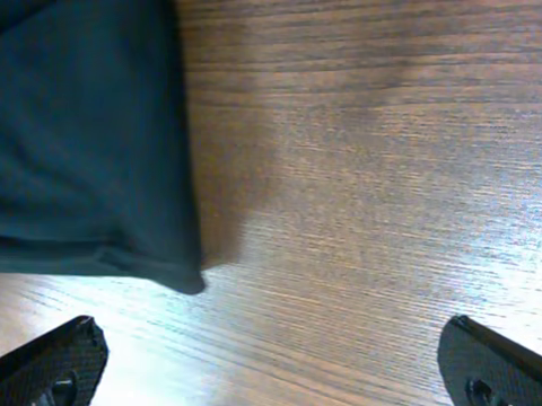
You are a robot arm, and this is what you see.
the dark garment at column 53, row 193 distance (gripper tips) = 7.3in
